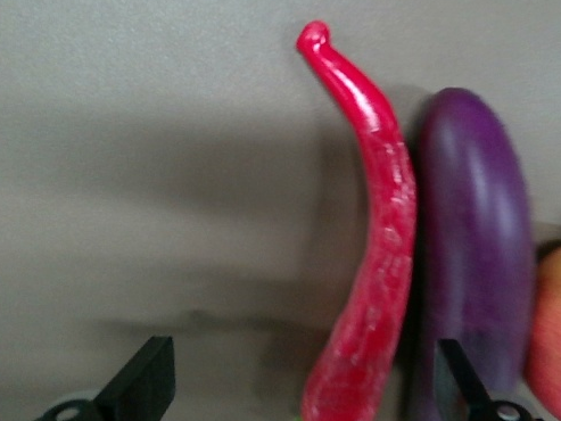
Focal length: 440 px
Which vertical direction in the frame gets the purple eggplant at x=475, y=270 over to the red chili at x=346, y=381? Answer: down
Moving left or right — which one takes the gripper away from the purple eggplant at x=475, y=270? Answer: left
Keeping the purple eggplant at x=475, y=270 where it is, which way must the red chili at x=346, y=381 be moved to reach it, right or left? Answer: right
